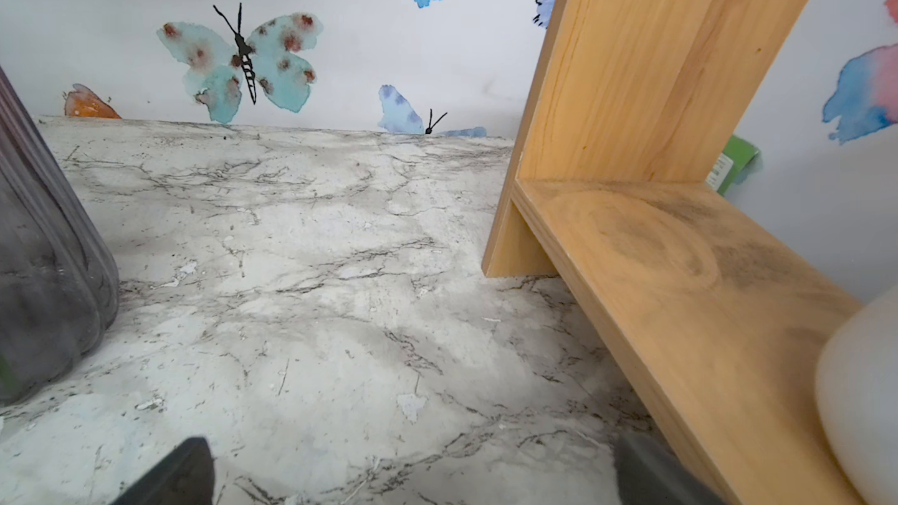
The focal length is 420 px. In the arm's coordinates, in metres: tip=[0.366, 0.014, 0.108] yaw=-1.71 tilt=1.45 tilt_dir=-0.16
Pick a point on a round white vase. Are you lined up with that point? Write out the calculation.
Round white vase: at (885, 416)
Where the gripper would land if lowered straight down: below the picture
Error right in the picture ≈ 0.138 m
Error up in the picture ≈ 0.020 m
Picture right, in the arm's axes = (cos(yaw), sin(yaw)) = (cos(-1.71), sin(-1.71)) = (-0.139, -0.990)
Picture up, in the arm's axes = (-sin(yaw), cos(yaw)) = (0.990, -0.139)
Move = error right · picture right + error up · picture up = 0.138 · (-0.139, -0.990) + 0.020 · (0.990, -0.139) = (0.001, -0.139) m
Target = tip + move = (0.366, 0.014) + (0.001, -0.139) = (0.367, -0.125) m
Length of the move = √(0.001² + (-0.139)²) = 0.139 m
Lined up (within 0.02 m)? 0.139 ≥ 0.02, so no
